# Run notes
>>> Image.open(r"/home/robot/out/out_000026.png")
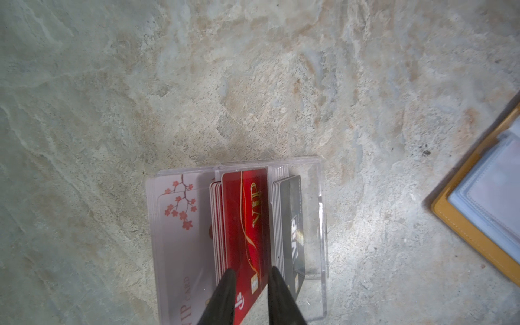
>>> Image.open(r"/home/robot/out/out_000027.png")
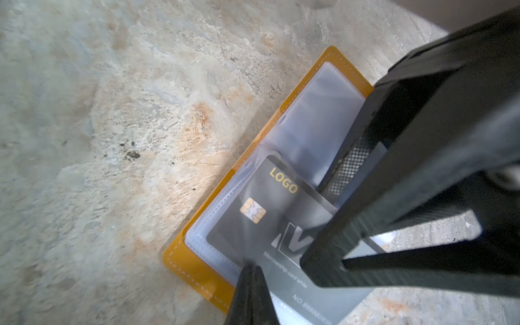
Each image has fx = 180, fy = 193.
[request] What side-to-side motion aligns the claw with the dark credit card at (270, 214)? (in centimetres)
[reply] right by 1 cm
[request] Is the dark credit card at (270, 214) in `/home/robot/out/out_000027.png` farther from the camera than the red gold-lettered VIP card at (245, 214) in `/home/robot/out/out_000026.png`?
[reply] no
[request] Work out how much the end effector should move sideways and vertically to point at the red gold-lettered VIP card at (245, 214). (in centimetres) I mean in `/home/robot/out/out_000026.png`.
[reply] left by 0 cm, up by 1 cm
